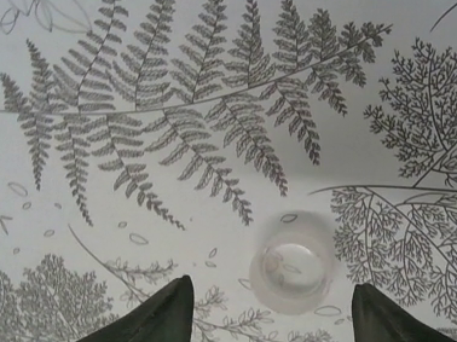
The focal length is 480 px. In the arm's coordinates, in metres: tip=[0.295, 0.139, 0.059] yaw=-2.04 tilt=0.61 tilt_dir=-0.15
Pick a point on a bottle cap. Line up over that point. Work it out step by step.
Bottle cap: pixel (294, 260)
Where the gripper would land: (298, 244)
Offset right in the picture ≈ -0.002 m
Offset up in the picture ≈ -0.008 m
Picture right, in the arm's axes = (cos(yaw), sin(yaw)) = (cos(-2.04), sin(-2.04)) = (-0.452, -0.892)
Picture up, in the arm's axes = (-sin(yaw), cos(yaw)) = (0.892, -0.452)
Move = offset right × picture right + offset up × picture up = -0.002 × (-0.452, -0.892) + (-0.008) × (0.892, -0.452) = (-0.006, 0.005) m
Goal = tip + move = (0.295, 0.139) + (-0.006, 0.005) = (0.289, 0.144) m
Length of the move = √((-0.006)² + 0.005²) = 0.008 m
Already lined up (within 0.02 m)? 0.008 < 0.02, so yes
